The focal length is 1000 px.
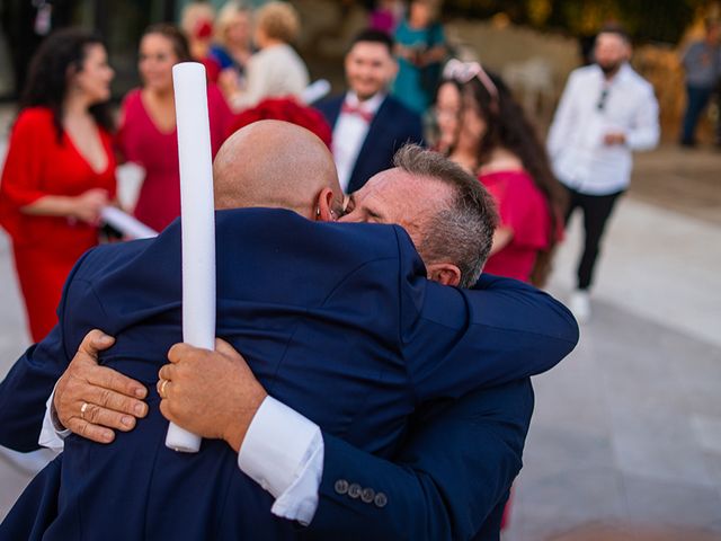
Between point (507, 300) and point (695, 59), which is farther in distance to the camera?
point (695, 59)

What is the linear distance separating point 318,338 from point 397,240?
191 mm

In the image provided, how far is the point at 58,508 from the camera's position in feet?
5.19

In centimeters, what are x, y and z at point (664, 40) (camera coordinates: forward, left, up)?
(1828, -555, 421)

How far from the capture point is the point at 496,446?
151cm

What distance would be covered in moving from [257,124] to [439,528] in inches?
26.6

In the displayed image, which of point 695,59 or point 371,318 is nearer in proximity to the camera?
point 371,318

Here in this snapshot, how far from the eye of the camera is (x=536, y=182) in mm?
3822

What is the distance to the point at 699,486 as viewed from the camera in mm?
4402

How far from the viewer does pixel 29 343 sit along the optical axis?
5.09 meters

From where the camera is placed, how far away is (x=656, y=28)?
18281 mm

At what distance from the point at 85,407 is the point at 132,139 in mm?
3566

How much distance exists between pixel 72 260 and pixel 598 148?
3.60 m

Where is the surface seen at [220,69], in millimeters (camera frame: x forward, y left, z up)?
(7945, 1115, 1598)

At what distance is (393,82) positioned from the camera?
9.48 m

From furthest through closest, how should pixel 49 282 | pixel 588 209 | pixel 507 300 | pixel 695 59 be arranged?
pixel 695 59 → pixel 588 209 → pixel 49 282 → pixel 507 300

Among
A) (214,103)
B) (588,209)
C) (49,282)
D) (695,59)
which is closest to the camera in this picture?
(49,282)

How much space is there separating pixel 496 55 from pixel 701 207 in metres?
8.25

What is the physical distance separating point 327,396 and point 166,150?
12.1 ft

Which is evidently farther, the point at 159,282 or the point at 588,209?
the point at 588,209

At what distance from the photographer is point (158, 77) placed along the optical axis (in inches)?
196

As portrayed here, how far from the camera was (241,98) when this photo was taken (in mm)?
7332

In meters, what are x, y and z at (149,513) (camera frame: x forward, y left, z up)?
(1.41, 0.30, -0.34)
